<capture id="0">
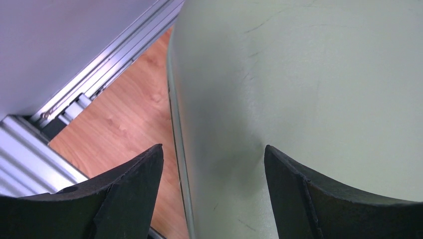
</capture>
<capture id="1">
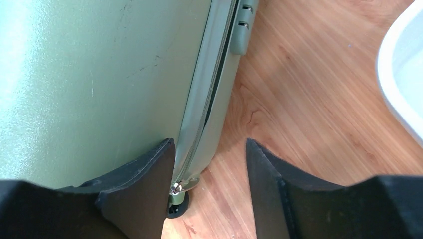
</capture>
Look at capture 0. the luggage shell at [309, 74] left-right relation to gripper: Right
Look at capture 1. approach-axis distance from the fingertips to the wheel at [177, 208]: 1.2 cm
